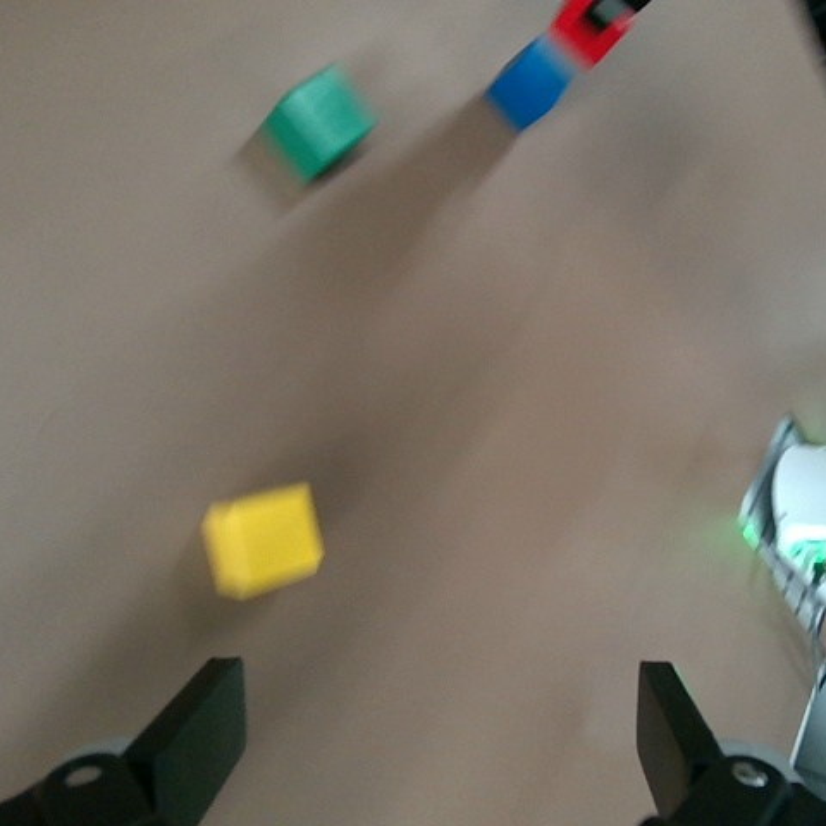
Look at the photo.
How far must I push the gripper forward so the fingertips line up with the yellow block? 23.3 cm.
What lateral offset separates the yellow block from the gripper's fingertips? Best guess: 12.5 cm left.
